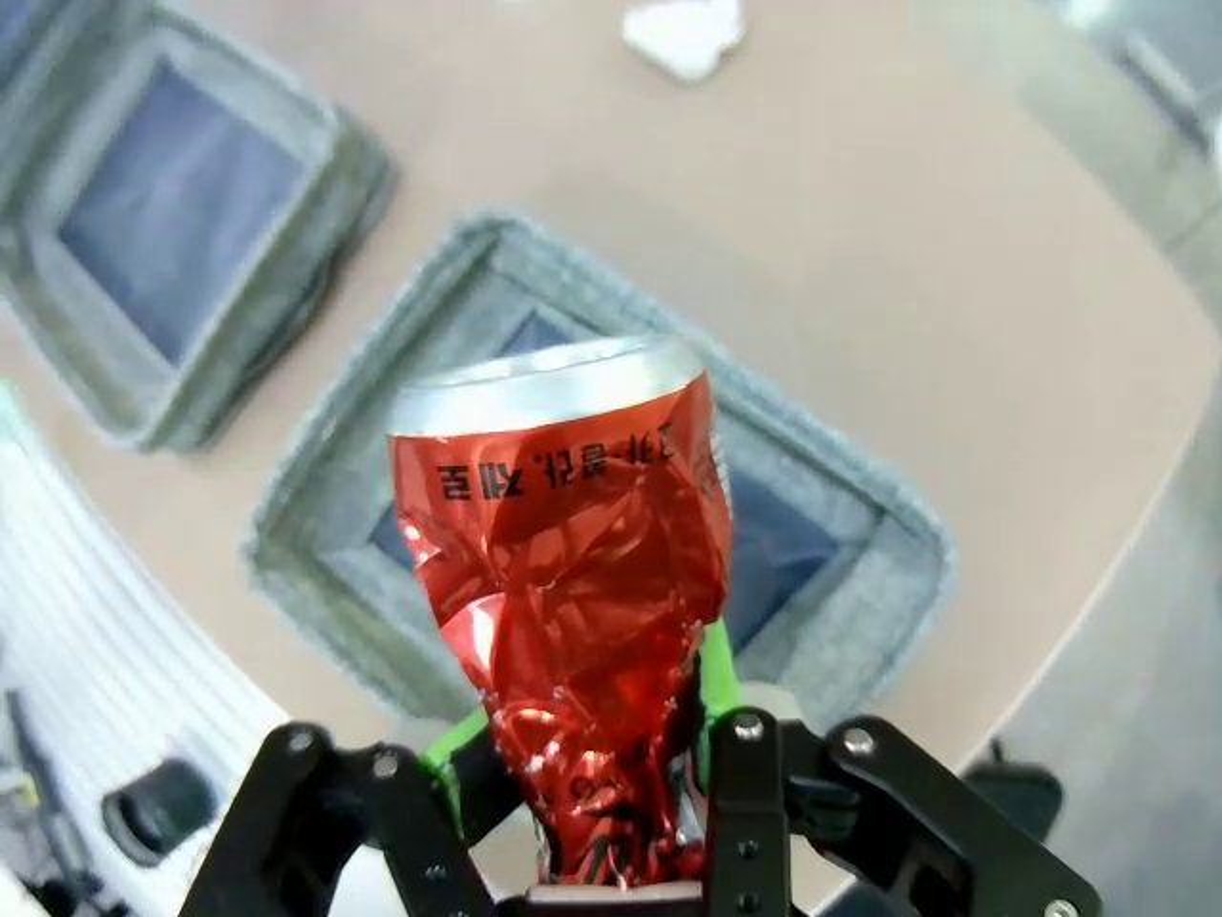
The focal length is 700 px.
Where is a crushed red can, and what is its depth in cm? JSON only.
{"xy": [562, 497], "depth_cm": 9.5}
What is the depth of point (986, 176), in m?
0.354
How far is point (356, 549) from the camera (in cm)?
37.5
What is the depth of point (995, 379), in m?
0.358
